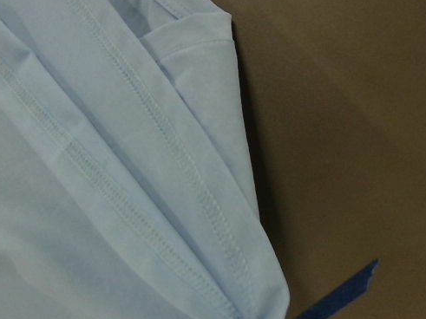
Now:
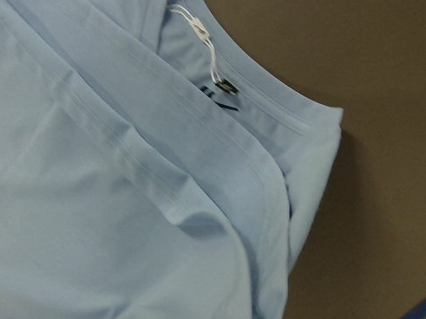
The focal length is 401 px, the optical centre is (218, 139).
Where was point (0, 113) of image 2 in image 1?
out of view
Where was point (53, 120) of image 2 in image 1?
out of view
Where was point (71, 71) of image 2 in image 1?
out of view
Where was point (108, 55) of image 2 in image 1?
out of view
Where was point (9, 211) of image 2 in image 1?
out of view
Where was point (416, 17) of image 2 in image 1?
out of view
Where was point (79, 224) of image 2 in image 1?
out of view
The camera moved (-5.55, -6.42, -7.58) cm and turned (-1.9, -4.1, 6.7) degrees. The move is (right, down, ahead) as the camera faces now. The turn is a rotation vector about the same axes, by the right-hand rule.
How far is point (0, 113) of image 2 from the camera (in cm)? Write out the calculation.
In image 1: out of view, so can't triangulate
Depth by eye ≈ 35.2 cm
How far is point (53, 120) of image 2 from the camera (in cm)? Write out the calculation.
In image 1: out of view, so can't triangulate
Depth by eye ≈ 33.6 cm
